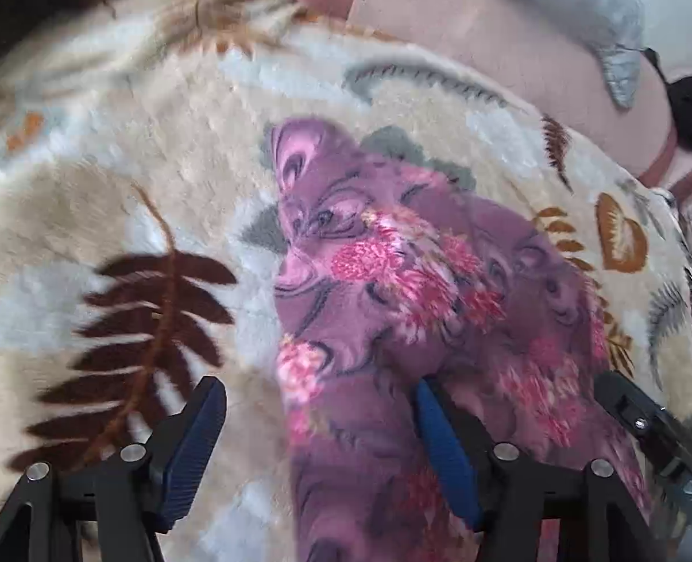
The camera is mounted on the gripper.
Point column 227, row 220 — depth? Answer in centimetres. Round it. 15 centimeters
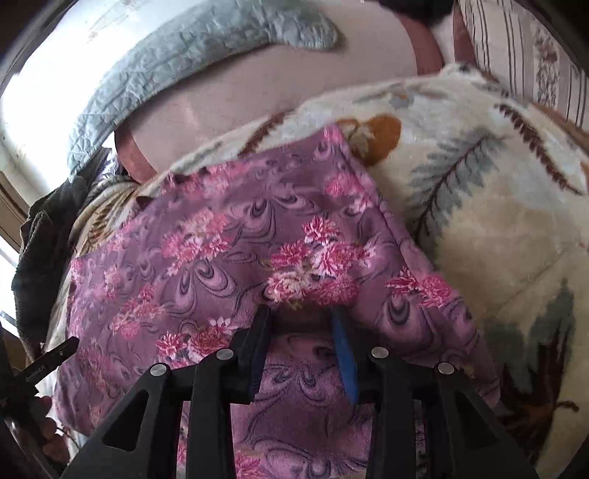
Point column 310, row 286 — depth? Answer in centimetres. Round it. 12 centimeters
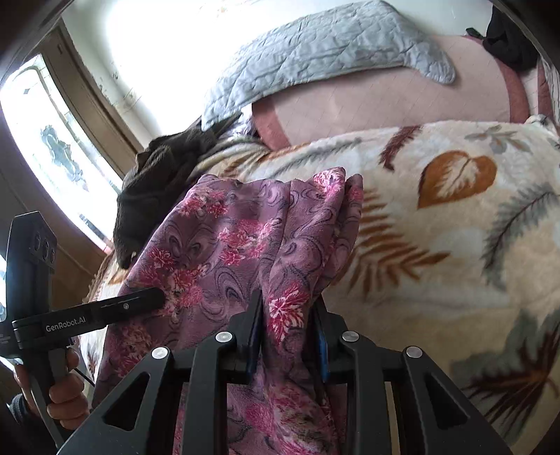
Point column 321, row 319 — depth? Answer in centimetres. Round it. 9 centimeters
